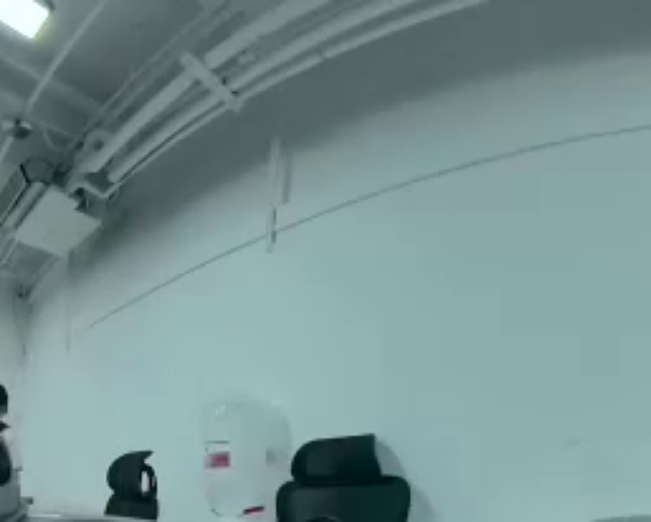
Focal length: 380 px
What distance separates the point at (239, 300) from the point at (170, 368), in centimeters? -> The distance is about 61.4 cm.
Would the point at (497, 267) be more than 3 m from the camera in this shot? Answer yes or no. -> No.
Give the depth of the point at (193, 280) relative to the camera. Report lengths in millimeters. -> Looks like 2337 mm.
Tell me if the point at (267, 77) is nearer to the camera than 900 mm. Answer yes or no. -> No.
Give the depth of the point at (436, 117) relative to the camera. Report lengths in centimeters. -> Estimated at 174.0 cm.
